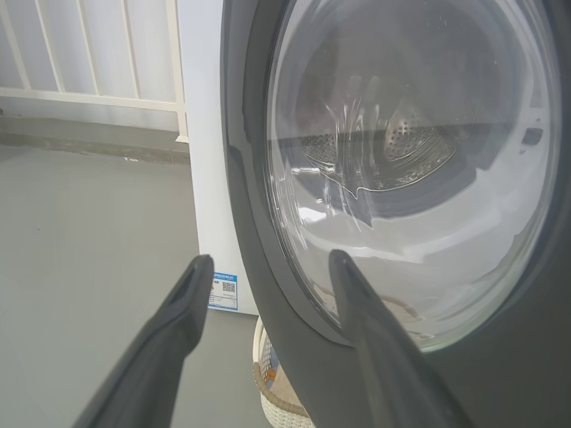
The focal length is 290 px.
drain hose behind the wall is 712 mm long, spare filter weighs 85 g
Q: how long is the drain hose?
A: The drain hose is 712 mm long.
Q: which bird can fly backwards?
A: The hummingbird
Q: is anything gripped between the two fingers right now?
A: No, there's nothing held between the fingers.
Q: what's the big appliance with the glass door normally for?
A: It's normally used for washing clothes.
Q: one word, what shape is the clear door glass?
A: Round
Q: What's the distance from my viewpoint to the blue label near column 223, row 292? Round it.
A: Roughly 59 centimeters.
Q: Check which of pixel column 218, row 402 and pixel column 105, row 21 is farther from the camera.
A: Looks like pixel column 105, row 21.
Q: the depth at pixel column 172, row 54? Round it.
A: It's about 105 centimeters away.
